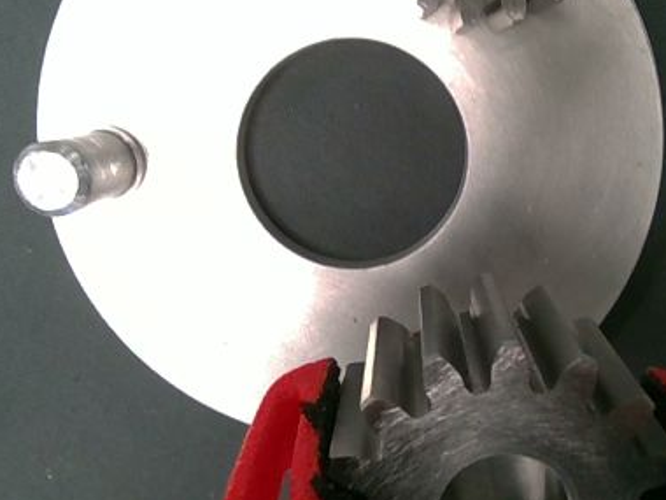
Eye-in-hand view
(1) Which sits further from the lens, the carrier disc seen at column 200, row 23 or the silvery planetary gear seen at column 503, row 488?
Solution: the carrier disc
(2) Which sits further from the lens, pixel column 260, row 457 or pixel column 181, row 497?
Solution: pixel column 181, row 497
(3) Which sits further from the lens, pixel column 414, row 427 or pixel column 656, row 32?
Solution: pixel column 656, row 32
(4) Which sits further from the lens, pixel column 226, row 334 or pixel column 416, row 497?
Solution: pixel column 226, row 334
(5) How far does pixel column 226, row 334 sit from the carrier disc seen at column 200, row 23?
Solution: 6.8 cm
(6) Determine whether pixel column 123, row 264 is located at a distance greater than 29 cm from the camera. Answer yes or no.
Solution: no
